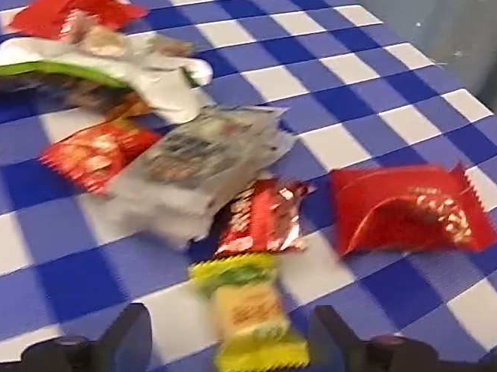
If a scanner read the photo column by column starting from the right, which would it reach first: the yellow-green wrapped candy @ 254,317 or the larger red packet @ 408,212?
the larger red packet
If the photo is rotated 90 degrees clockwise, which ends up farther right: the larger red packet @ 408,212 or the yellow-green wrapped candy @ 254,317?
the larger red packet
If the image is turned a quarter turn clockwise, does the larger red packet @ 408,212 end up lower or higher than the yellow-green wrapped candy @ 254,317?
lower
